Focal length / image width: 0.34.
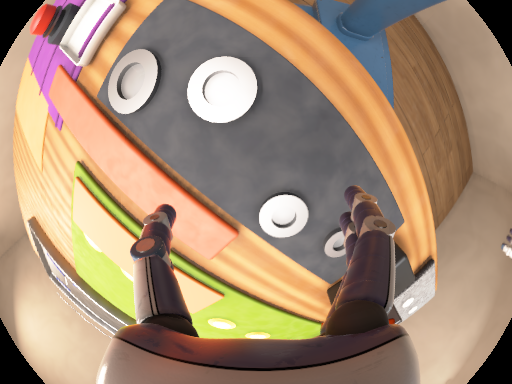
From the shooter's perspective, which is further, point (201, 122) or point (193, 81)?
point (201, 122)

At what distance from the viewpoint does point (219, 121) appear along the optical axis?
0.177 m

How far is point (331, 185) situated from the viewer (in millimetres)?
215

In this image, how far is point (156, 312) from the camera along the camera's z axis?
4.0 cm

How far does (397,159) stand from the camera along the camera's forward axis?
0.202 m

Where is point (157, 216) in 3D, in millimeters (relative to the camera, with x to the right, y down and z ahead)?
(-68, 17, 105)

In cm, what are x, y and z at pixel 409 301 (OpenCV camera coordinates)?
(52.7, 37.6, 33.1)

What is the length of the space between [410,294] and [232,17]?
790mm

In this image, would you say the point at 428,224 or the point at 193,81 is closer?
the point at 193,81

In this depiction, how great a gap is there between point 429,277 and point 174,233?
28.35 inches

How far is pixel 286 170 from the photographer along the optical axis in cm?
20.9

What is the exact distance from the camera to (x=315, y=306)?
1.123ft

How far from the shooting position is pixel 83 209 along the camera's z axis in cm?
22.0

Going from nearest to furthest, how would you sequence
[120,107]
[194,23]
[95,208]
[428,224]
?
[194,23] → [120,107] → [95,208] → [428,224]

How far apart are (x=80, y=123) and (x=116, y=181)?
0.136 meters

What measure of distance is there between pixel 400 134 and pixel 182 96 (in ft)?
1.024

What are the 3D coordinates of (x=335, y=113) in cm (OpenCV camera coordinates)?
(9.7, -9.6, 17.9)

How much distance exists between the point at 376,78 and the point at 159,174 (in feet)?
2.831

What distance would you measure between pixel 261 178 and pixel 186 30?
22.5 cm

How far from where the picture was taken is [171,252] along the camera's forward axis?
26.1cm

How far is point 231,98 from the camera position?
0.176m

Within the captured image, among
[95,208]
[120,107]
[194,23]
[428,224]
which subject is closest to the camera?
[194,23]

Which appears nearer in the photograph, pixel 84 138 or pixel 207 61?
pixel 207 61
